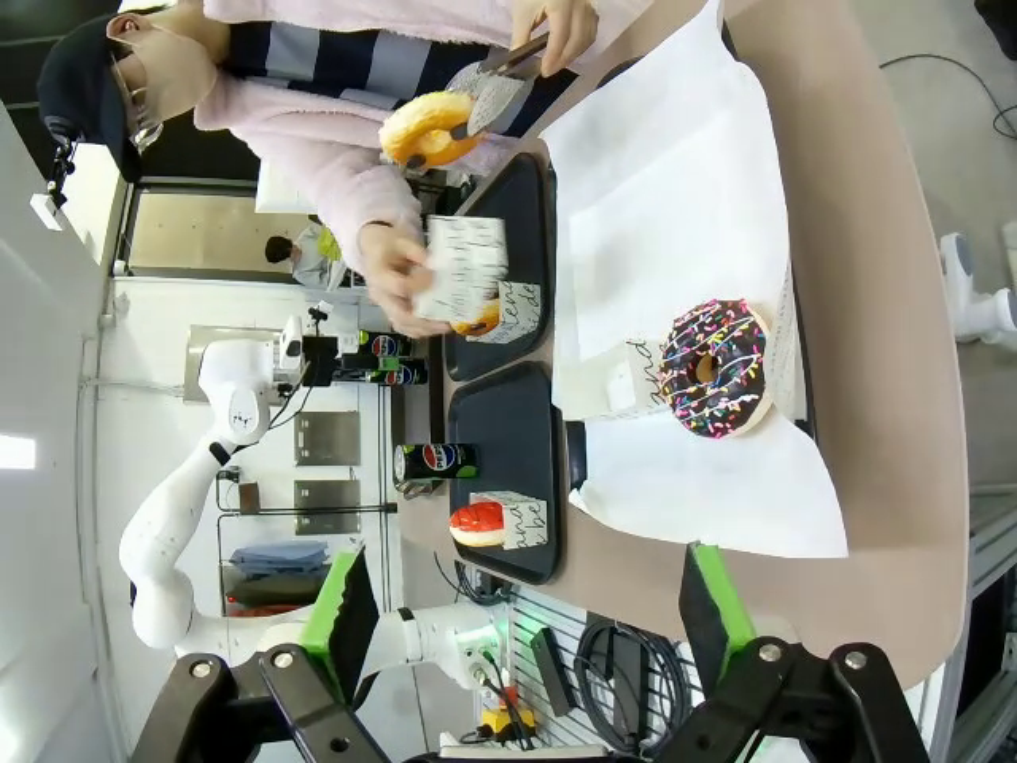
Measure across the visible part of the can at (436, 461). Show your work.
Real size ≈ 10.7 cm
Edge pixels: (395, 464), (476, 459)
Apparent size = sqrt((476 - 395)^2 + (464 - 459)^2) = 81 px
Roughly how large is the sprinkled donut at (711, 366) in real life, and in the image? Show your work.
Real size ≈ 8.7 cm
Edge pixels: (709, 303), (718, 438)
Apparent size = sqrt((718 - 709)^2 + (438 - 303)^2) = 135 px
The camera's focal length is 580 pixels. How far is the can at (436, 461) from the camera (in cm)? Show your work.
Distance from the camera = focal length * real size / apparent size = 580 * 10.7 / 81 = 76.6 cm
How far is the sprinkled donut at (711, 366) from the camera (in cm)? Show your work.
Distance from the camera = focal length * real size / apparent size = 580 * 8.7 / 135 = 37.4 cm
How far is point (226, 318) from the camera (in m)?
3.702
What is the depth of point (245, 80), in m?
0.658
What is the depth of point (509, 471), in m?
0.686
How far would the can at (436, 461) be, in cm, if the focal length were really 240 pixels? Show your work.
Distance from the camera = focal length * real size / apparent size = 240 * 10.7 / 81 = 31.7 cm
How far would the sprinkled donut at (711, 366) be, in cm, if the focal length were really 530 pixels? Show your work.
Distance from the camera = focal length * real size / apparent size = 530 * 8.7 / 135 = 34.2 cm
